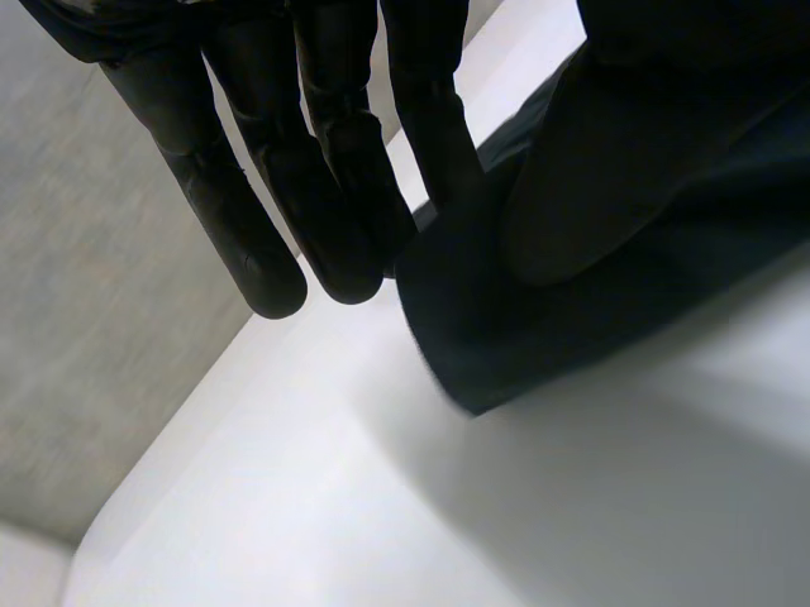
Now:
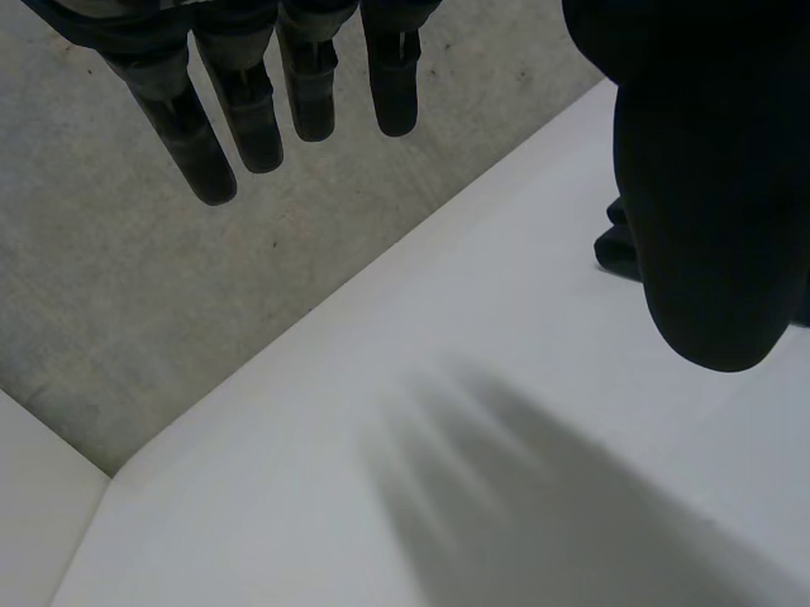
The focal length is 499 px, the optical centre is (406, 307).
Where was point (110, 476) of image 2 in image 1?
[74, 545]
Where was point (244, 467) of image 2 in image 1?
[240, 492]
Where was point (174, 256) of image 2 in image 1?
[81, 265]
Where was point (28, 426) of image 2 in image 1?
out of view
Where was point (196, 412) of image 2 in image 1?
[161, 444]
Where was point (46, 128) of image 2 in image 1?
out of view
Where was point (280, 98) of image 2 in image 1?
hidden
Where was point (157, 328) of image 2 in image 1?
[84, 357]
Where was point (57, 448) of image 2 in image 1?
out of view
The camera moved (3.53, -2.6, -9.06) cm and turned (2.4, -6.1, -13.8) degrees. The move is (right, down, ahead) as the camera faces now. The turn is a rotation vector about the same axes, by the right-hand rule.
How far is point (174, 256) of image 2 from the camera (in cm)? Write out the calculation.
Same point in image 1: (81, 265)
Lens distortion: small
Corrected for the turn = (81, 265) rotated by (-2.4, 6.1, 13.8) degrees = (168, 222)
Shift in y = 222 − 256 = -34 px
Pixels from centre = 222 − 307 = -85 px
Depth = (focal length × move down − pixels from centre × move ahead) ÷ shift = (499 × (-2.6) − (-85) × (-9.06)) ÷ (-34) = (-1297.4 − 770.1) ÷ (-34) = -2067.5 ÷ (-34) = 60.8 cm
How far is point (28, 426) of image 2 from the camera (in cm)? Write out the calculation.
Same point in image 1: out of view, so can't triangulate
Depth ≈ 58.3 cm
